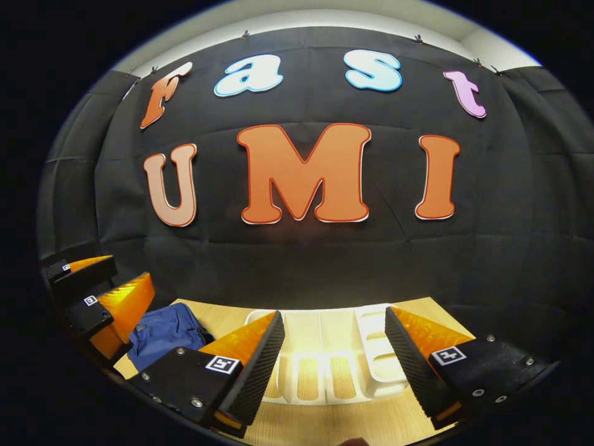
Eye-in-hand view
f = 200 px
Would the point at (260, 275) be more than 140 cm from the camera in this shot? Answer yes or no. No.
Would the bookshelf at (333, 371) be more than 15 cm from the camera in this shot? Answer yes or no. Yes.
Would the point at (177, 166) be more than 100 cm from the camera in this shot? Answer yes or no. No.
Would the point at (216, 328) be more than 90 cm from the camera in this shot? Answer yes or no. No.
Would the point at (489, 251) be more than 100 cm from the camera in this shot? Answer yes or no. No.
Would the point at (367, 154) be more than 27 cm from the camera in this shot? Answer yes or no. Yes.
